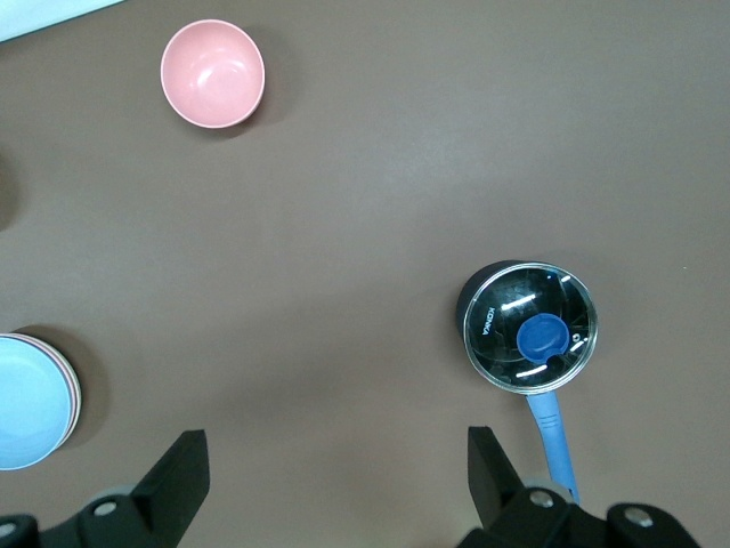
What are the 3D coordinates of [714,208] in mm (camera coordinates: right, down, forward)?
(487, -95, 614)

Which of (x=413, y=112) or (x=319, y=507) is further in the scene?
(x=319, y=507)

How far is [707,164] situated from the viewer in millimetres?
607

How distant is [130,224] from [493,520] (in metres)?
0.671

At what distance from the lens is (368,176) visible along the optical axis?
0.626m

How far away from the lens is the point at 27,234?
0.653 metres

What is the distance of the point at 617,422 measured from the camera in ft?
2.153

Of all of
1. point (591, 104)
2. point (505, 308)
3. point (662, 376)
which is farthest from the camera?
point (662, 376)

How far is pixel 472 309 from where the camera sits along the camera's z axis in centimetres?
56.4

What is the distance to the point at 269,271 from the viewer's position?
0.647m

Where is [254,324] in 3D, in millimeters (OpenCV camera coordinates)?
(-168, 73, 657)

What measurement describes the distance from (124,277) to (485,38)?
620 mm

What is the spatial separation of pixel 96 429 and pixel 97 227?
31.6 cm

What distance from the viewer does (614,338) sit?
641mm

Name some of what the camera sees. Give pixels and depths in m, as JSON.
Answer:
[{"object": "blue plate", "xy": [26, 401], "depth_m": 0.653}]

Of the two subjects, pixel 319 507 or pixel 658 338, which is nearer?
pixel 658 338

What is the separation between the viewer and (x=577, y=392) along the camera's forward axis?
65.3 cm

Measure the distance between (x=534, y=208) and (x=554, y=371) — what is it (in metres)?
0.226
